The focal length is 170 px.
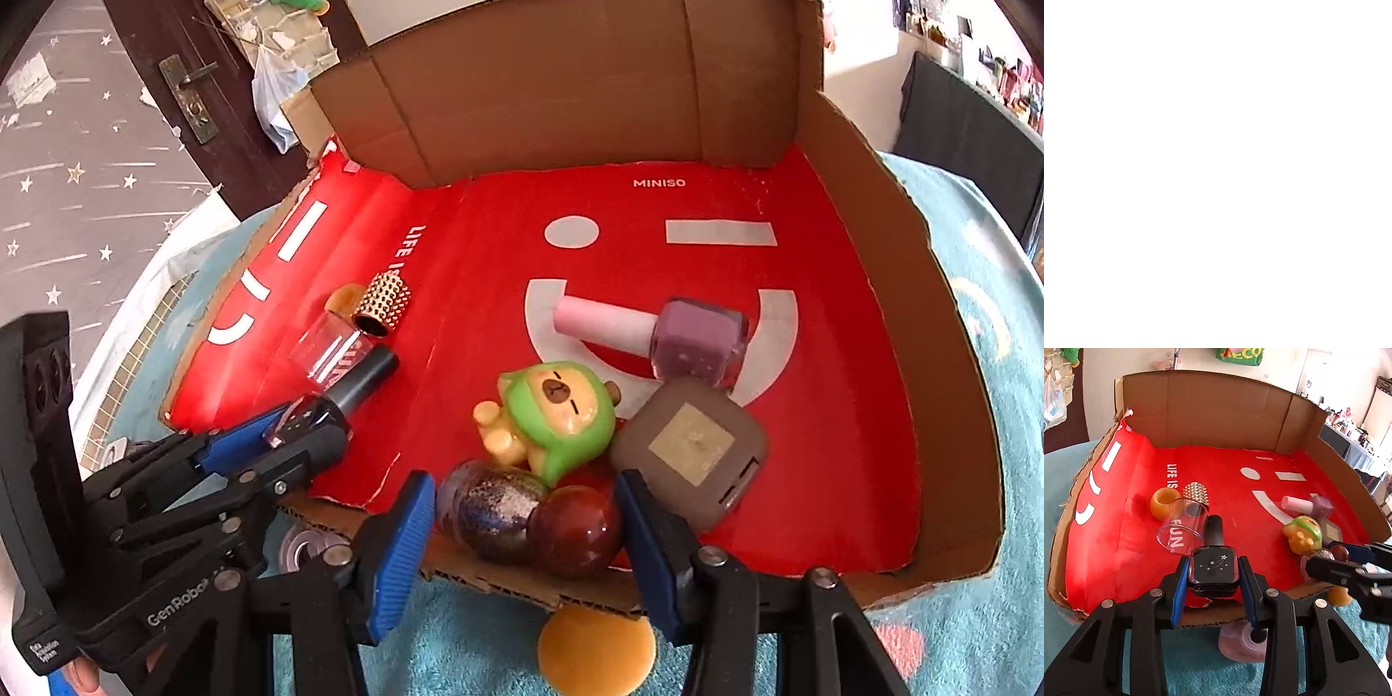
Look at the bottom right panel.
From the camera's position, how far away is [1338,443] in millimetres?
882

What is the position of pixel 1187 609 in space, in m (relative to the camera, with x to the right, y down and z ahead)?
(-0.021, 0.062, 0.105)

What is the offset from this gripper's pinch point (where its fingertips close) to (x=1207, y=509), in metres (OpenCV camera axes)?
(-0.006, -0.045, 0.028)

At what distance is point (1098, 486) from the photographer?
0.430 ft

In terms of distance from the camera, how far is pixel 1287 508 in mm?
190

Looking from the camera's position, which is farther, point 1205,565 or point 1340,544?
point 1340,544

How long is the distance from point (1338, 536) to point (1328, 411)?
171.6 cm

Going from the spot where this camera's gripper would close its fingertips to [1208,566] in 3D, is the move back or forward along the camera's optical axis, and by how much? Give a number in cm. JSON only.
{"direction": "back", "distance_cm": 2.5}

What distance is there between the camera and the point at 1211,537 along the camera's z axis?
0.13 meters

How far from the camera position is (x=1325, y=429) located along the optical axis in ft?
3.17

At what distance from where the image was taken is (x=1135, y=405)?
0.596ft

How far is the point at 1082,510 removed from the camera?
0.10m

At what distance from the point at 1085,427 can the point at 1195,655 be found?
151.0 centimetres

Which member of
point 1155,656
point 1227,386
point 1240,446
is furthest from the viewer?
point 1240,446

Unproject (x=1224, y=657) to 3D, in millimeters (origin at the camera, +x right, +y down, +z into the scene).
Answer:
(6, 107, 99)

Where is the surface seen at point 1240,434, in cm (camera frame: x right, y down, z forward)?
(4.1, -15.8, 26.8)

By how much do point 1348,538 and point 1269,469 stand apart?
0.18 metres

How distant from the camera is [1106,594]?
0.306 feet

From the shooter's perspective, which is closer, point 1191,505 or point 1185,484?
point 1191,505

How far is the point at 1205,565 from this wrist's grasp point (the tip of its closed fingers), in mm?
24

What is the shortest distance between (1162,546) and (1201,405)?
0.22 m

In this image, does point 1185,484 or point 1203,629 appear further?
point 1185,484

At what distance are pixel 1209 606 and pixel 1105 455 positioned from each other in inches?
7.33

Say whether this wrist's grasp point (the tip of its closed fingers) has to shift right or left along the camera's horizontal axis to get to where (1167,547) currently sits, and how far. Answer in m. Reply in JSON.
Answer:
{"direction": "left", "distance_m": 0.042}

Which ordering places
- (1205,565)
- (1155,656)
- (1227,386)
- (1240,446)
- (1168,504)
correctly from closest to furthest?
1. (1155,656)
2. (1205,565)
3. (1168,504)
4. (1227,386)
5. (1240,446)

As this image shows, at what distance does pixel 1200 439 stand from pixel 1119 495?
0.582ft

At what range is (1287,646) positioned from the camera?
45mm
